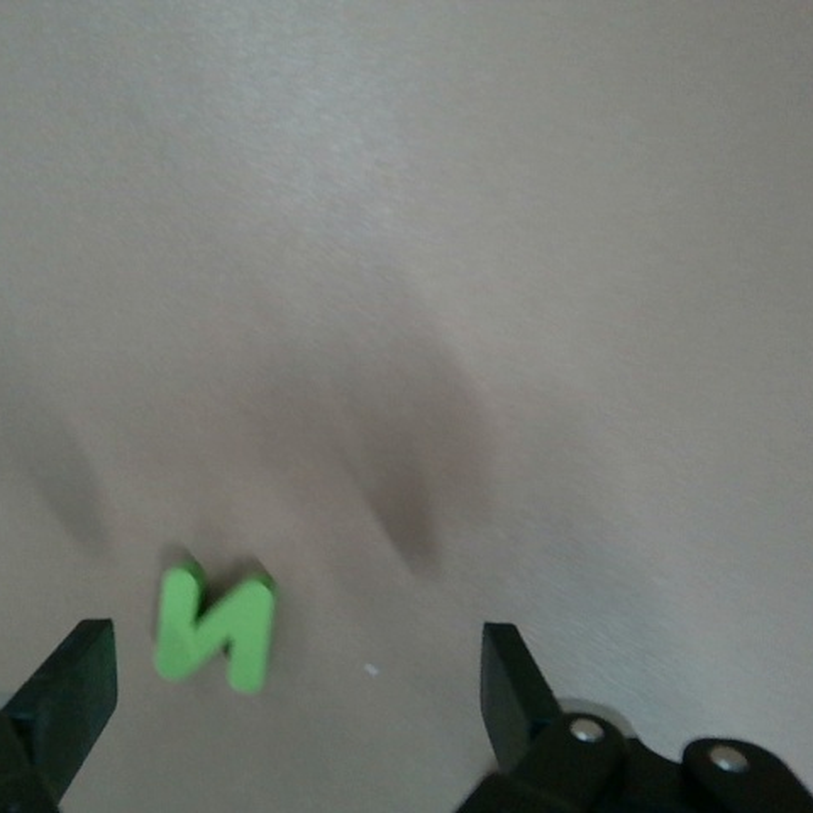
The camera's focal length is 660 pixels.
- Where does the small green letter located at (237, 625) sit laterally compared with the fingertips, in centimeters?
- 1.7 centimeters to the left to line up with the small green letter located at (237, 625).
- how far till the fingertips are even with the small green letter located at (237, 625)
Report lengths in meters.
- Something like 0.013 meters.
